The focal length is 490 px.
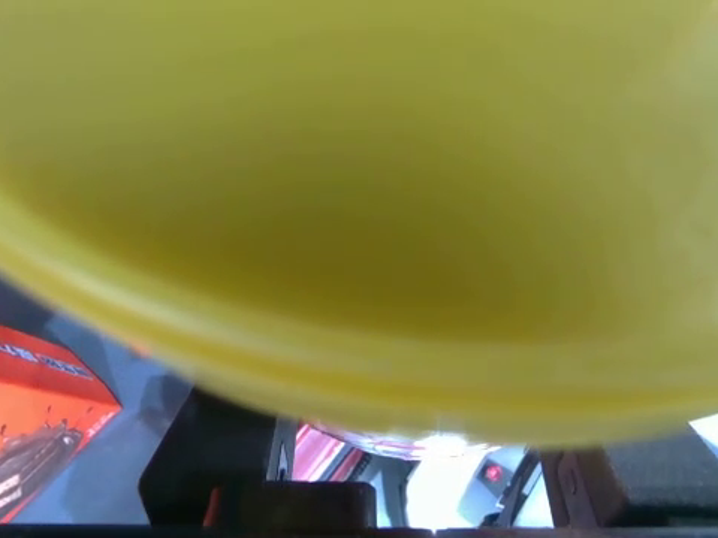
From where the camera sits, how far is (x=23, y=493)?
0.201m

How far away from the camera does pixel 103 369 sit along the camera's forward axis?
23.0 cm

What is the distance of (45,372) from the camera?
0.597 ft

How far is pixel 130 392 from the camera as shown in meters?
0.225

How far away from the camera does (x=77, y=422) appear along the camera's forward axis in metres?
0.200
